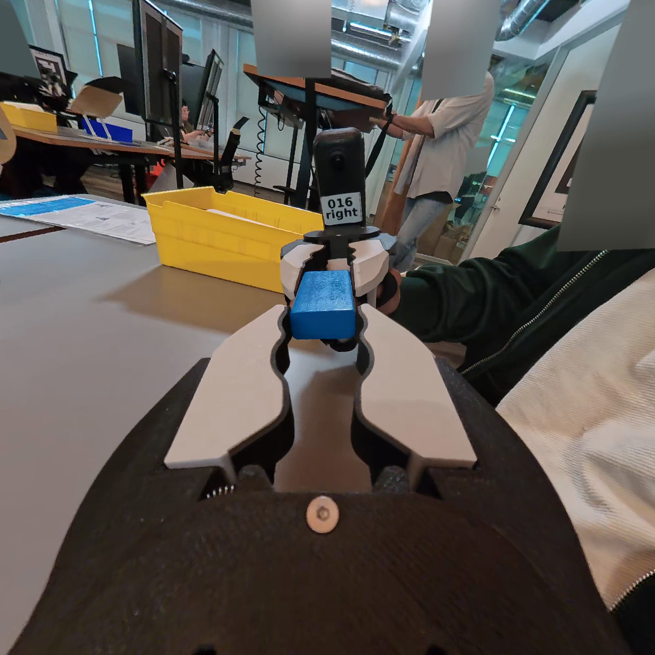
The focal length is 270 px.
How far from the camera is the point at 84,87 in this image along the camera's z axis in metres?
1.80

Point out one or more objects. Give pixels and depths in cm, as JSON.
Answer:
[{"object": "blue block", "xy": [323, 307], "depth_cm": 12.7}, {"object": "grey table", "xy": [88, 319], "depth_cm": 29.0}]

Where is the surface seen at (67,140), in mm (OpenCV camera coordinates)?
(-1594, -1147, 1682)

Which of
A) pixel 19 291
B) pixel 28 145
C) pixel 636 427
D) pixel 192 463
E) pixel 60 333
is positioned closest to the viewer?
pixel 192 463

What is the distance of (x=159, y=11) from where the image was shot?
0.90 meters

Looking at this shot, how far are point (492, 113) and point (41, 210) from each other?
542.6 cm

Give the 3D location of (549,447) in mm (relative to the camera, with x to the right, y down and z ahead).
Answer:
(192, 103, 238)

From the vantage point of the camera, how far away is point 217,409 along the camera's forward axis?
75 millimetres

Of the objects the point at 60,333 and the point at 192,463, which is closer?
the point at 192,463

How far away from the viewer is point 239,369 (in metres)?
0.09

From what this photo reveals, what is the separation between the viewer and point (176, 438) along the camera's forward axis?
6.8 centimetres

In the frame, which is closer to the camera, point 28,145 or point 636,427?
point 636,427

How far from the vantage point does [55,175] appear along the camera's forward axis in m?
2.11

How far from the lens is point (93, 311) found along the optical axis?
30.3cm

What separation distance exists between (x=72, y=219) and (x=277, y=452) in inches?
27.06

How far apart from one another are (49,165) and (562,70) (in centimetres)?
463.8

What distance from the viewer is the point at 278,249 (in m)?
0.40
